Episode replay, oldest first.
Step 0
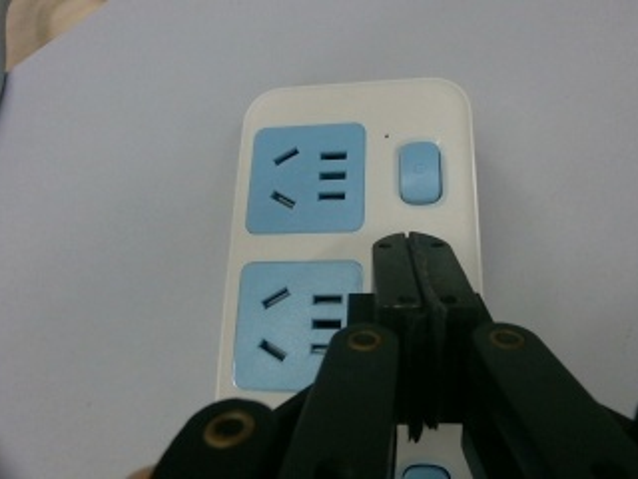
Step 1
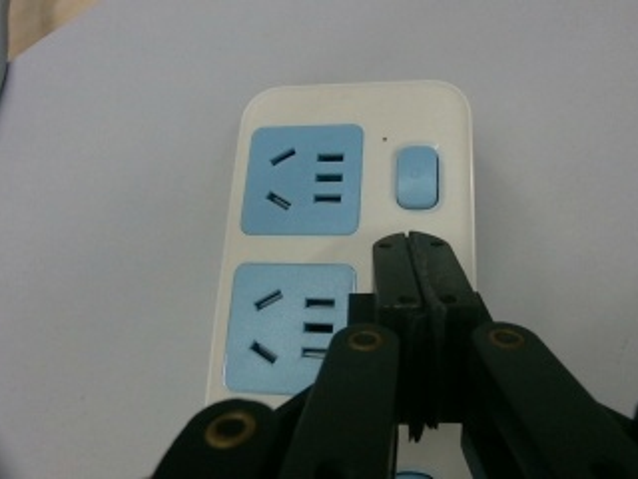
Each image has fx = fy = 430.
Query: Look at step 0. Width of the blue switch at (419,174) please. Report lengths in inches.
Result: 0.5 in.
